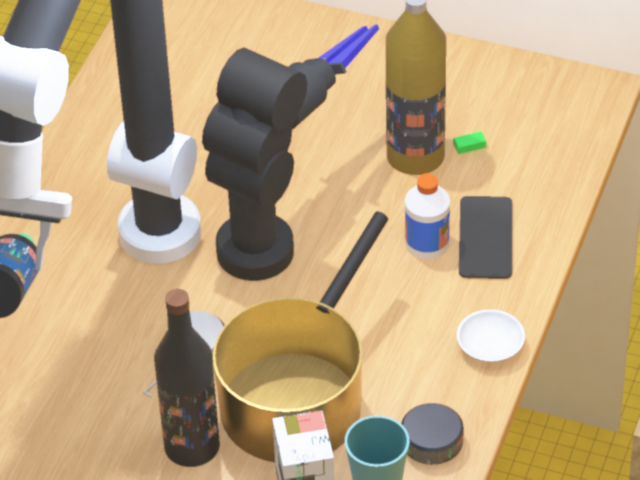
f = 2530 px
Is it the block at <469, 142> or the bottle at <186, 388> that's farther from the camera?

The block

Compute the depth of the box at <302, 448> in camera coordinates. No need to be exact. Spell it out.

Eleven feet

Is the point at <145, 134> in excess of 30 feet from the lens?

No

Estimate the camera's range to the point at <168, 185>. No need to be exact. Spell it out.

Twelve feet

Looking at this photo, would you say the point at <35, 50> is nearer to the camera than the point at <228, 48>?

Yes

